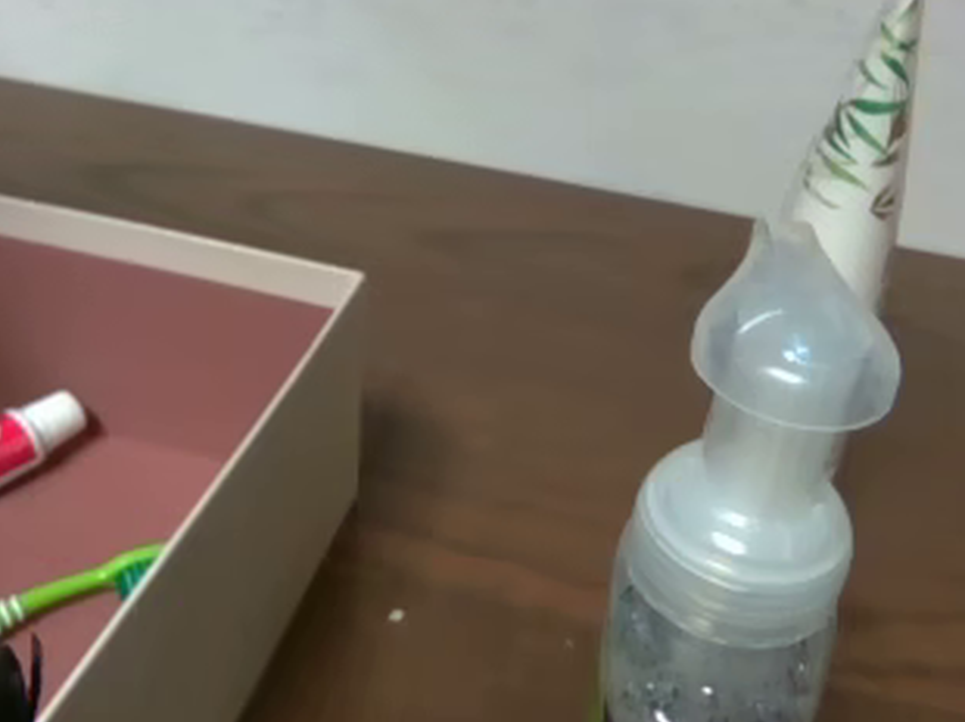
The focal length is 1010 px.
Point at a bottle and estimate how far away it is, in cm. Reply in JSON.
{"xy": [736, 539], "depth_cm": 17.3}
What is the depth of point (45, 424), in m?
0.34
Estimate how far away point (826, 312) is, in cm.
16.3
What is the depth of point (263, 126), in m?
0.63
